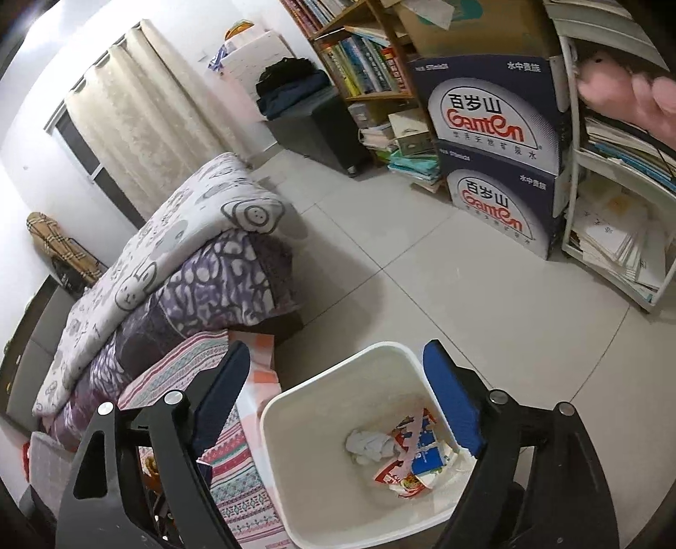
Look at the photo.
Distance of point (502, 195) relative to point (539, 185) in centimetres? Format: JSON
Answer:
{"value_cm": 12.7}
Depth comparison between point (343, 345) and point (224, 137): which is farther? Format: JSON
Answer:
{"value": "point (224, 137)"}
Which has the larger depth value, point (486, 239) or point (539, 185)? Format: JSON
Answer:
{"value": "point (486, 239)"}
